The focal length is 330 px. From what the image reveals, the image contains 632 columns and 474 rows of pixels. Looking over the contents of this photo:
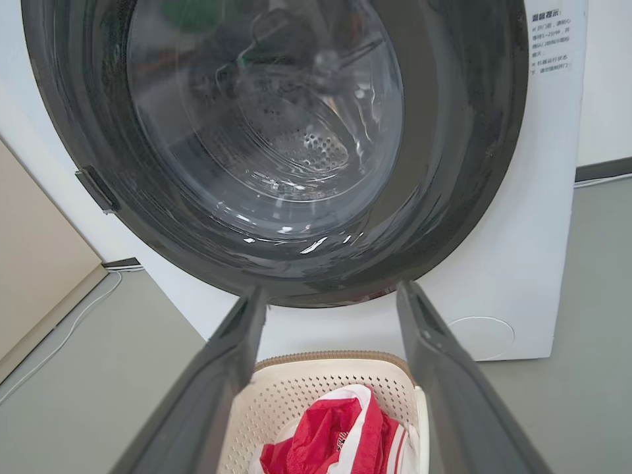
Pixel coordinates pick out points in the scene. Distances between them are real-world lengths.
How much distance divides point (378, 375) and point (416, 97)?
35.6cm

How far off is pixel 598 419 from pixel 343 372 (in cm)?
35.3

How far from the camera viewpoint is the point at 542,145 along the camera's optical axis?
10.81 inches

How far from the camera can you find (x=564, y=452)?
0.396m

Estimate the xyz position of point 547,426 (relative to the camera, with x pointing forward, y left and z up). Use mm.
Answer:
(425, -322, -265)

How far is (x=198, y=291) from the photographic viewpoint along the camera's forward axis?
53.5 centimetres

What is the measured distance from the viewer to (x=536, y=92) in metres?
0.247

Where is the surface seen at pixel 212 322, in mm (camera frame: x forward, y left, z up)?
(580, 184, -153)

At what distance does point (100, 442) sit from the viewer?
66.3 centimetres

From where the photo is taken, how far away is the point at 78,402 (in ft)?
2.554

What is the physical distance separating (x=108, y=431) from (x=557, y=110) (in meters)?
0.922

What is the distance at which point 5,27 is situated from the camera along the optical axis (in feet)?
1.066

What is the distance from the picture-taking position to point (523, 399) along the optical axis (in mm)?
458

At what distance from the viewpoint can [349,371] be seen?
0.471 metres

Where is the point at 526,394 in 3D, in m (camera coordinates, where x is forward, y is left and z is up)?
(0.461, -0.315, -0.235)
